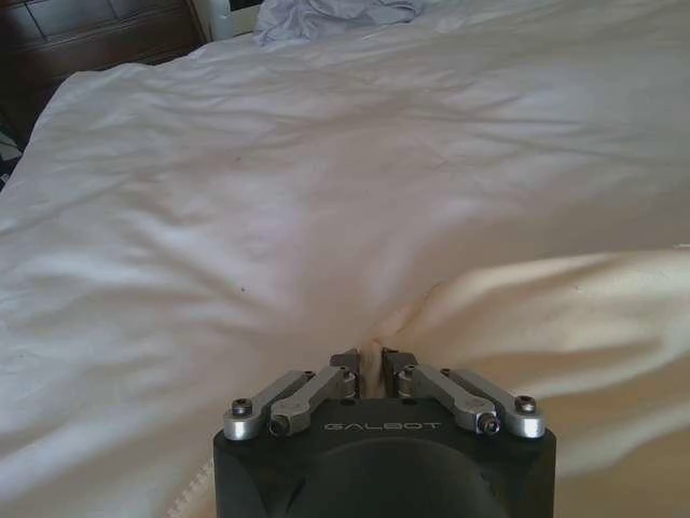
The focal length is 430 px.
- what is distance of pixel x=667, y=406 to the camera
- 0.176 m
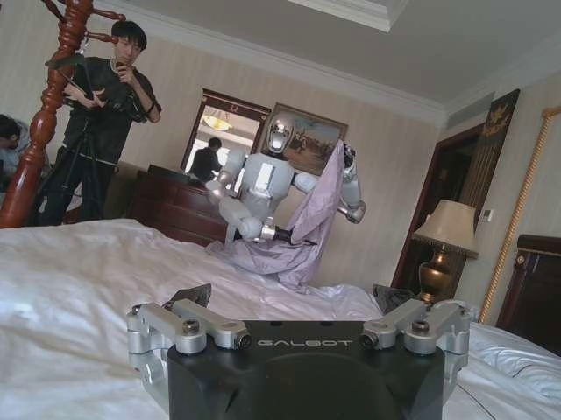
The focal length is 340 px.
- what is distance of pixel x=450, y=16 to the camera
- 2.296 m
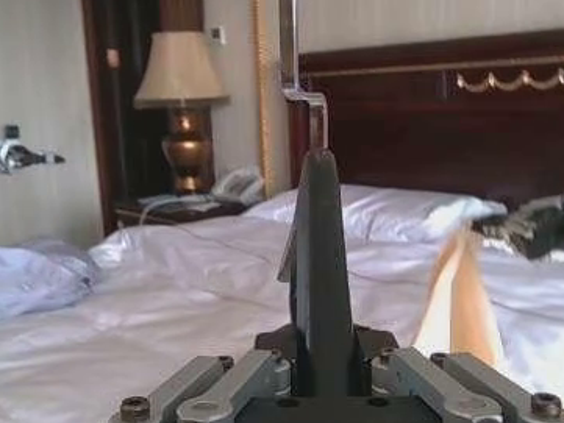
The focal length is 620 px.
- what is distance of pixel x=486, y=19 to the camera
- 1.985 m
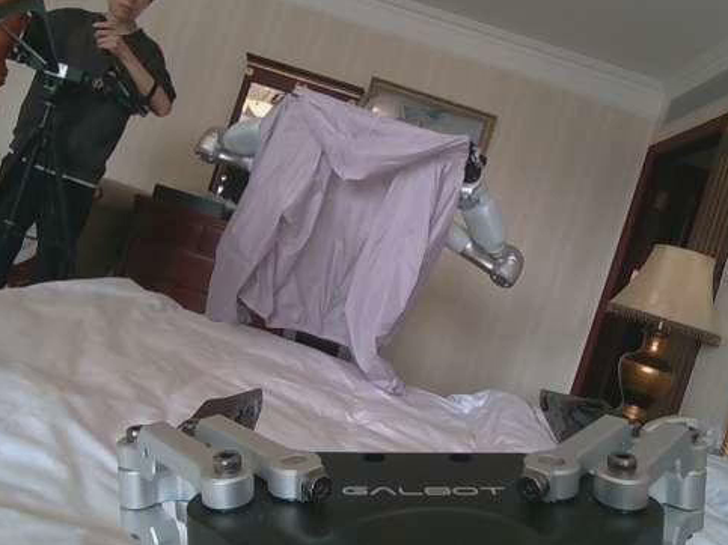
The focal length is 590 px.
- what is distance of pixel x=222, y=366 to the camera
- 1.201 m
